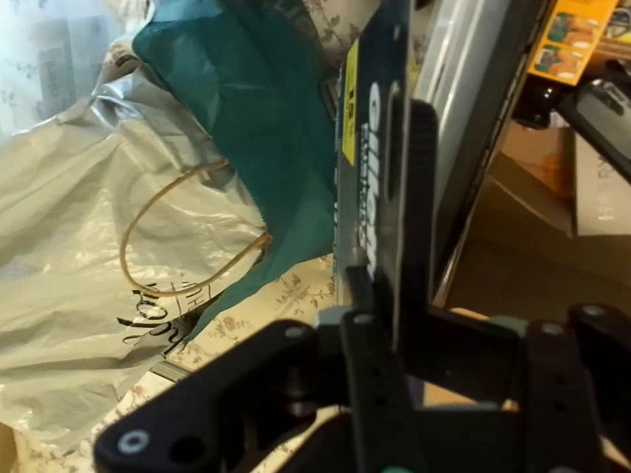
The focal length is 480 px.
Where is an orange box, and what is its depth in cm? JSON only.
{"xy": [574, 39], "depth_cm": 40.9}
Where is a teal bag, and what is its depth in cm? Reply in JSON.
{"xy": [255, 111], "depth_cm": 36.9}
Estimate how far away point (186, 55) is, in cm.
36.3
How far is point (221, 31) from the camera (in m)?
0.379
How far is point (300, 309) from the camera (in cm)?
72.0
